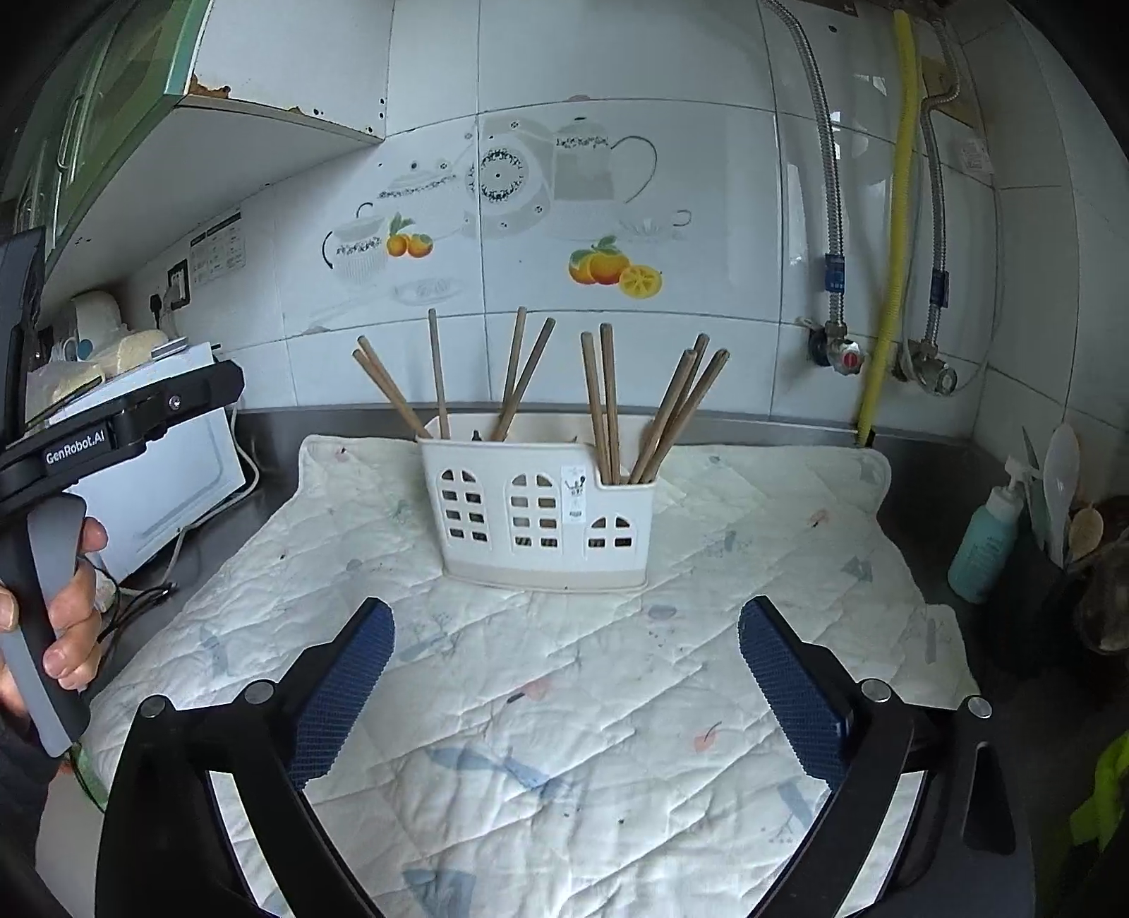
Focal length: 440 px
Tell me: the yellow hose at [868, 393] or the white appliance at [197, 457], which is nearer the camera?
the yellow hose
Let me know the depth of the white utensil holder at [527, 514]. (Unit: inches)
13.7 in
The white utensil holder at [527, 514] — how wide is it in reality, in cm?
18.6 cm
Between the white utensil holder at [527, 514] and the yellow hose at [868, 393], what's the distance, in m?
0.404 m
